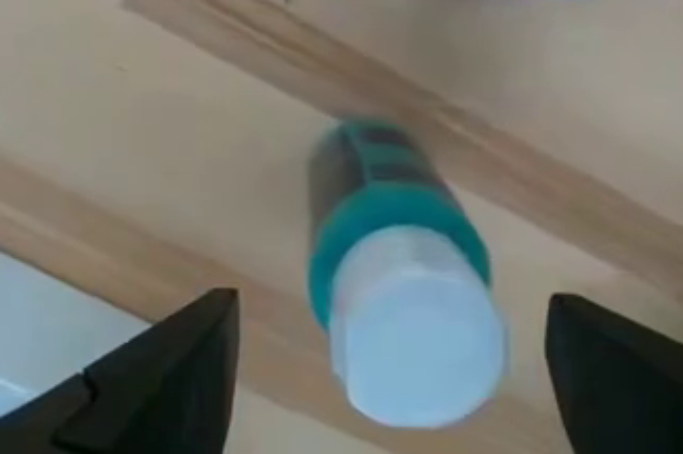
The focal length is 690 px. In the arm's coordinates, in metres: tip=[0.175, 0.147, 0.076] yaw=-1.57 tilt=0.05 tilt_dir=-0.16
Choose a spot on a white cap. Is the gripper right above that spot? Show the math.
White cap: pixel (417, 322)
Spot straight below the gripper: (397, 319)
Gap right in the picture ≈ 0.002 m
Gap up in the picture ≈ 0.003 m
Picture right, in the arm's axes = (cos(yaw), sin(yaw)) = (cos(-1.57), sin(-1.57)) = (0.001, -1.000)
Picture up, in the arm's axes = (-sin(yaw), cos(yaw)) = (1.000, 0.001)
Move = gap right * picture right + gap up * picture up = 0.002 * (0.001, -1.000) + 0.003 * (1.000, 0.001) = (0.003, -0.002) m
Goal = tip + move = (0.175, 0.147) + (0.003, -0.002) = (0.178, 0.145) m
Distance to move = sqrt(0.003^2 + (-0.002)^2) = 0.004 m
Lined up (within 0.02 m)? 0.004 < 0.02, so yes
